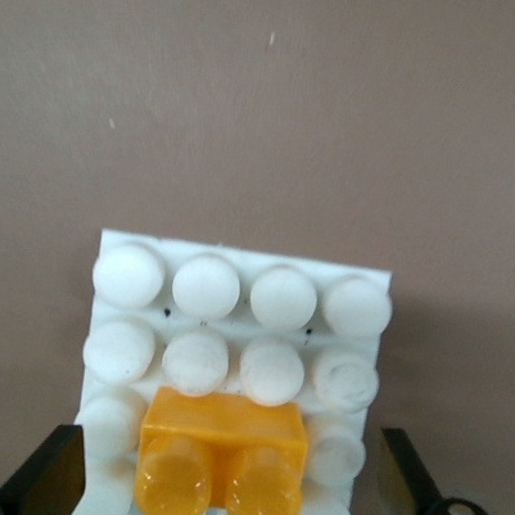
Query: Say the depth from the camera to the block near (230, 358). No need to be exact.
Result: 9 inches
